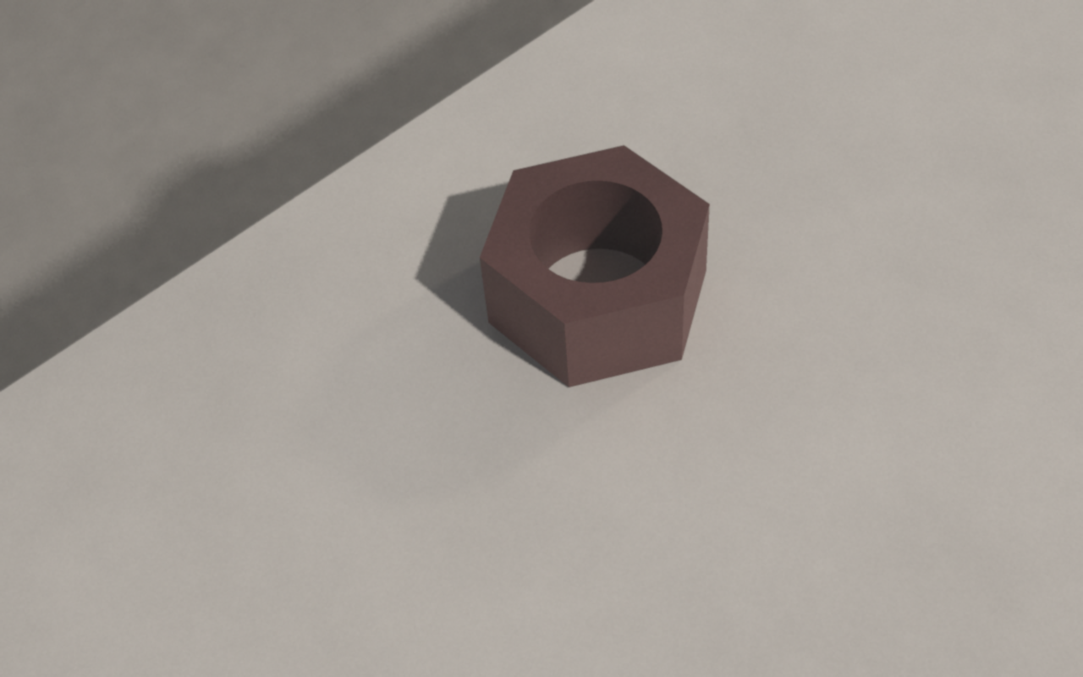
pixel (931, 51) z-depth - 34 cm.
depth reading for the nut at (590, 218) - 30 cm.
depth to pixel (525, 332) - 29 cm.
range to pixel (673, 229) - 28 cm.
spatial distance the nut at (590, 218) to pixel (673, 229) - 2 cm.
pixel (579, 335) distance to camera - 28 cm.
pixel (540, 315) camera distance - 28 cm.
